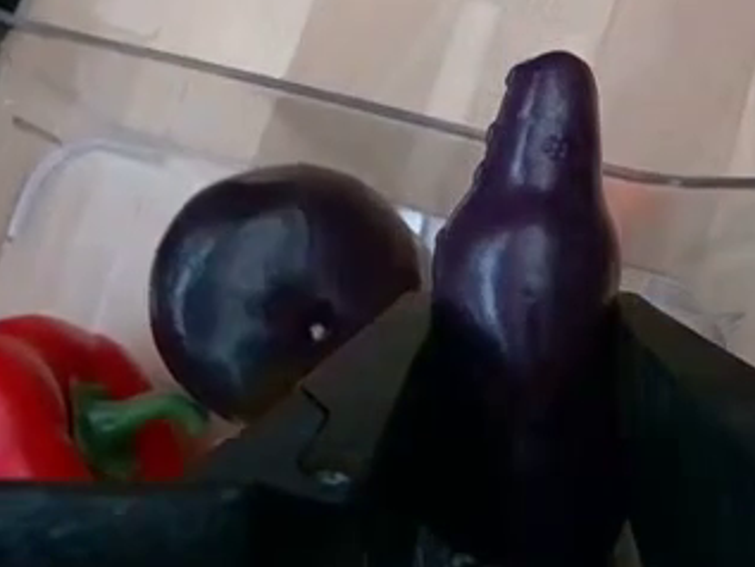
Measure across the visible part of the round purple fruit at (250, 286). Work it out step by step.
True size: about 6.5 cm
Endpoints: (162, 360), (369, 189)
Apparent size = sqrt((369 - 162)^2 + (360 - 189)^2) = 268 px
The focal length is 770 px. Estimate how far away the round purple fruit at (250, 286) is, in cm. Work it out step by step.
Depth = focal length * true size / apparent size = 770 * 6.5 / 268 = 18.7 cm
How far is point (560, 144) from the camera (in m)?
0.101
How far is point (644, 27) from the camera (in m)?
0.242
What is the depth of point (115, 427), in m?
0.181
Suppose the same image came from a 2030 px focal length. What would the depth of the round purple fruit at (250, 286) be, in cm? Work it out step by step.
Depth = focal length * true size / apparent size = 2030 * 6.5 / 268 = 49.2 cm
